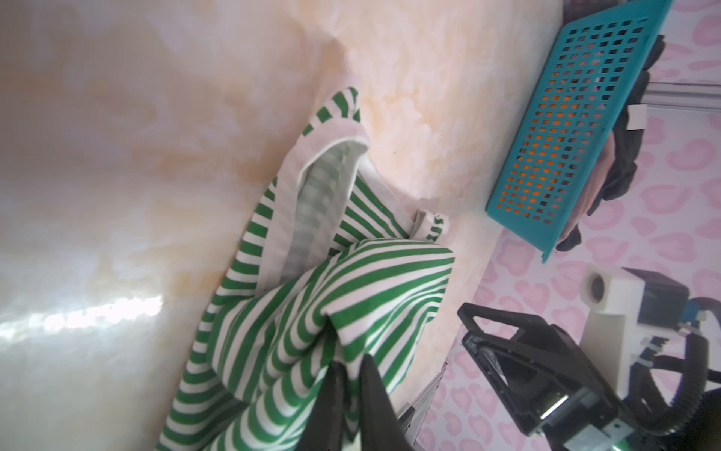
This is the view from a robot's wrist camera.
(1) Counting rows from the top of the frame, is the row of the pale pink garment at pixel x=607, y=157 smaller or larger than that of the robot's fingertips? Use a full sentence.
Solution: The row number is smaller for the pale pink garment at pixel x=607, y=157.
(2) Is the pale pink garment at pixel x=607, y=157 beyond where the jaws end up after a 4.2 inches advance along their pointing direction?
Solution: Yes
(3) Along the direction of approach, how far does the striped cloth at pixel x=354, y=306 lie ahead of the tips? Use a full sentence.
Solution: In the gripper's forward direction, the gap from the tips to the striped cloth measures 0.4 inches.
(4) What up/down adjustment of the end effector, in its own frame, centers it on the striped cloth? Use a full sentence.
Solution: Viewed through the wrist-mounted camera, the striped cloth is displaced vertically from the gripper's boresight by 0.8 inches up.
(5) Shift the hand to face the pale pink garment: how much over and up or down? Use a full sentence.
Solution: Depth aside, aligning with the pale pink garment needs a move of 12.8 inches right and 0.6 inches up.
